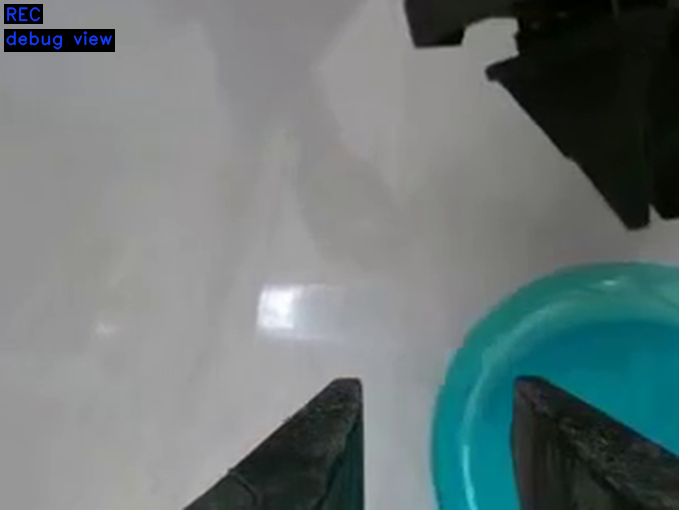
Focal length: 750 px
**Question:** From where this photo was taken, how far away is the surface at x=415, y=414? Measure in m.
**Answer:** approximately 0.274 m

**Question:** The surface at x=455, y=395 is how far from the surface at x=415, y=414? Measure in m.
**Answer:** approximately 0.016 m

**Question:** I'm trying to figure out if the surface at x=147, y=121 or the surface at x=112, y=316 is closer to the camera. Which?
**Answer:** the surface at x=112, y=316

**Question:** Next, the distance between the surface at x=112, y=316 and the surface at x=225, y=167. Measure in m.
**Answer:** approximately 0.089 m

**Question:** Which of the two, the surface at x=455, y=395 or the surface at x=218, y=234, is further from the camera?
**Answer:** the surface at x=218, y=234

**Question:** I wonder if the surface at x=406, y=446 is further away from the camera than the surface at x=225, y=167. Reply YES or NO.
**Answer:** NO

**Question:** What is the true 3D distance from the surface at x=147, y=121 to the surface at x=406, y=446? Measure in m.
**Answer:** approximately 0.206 m

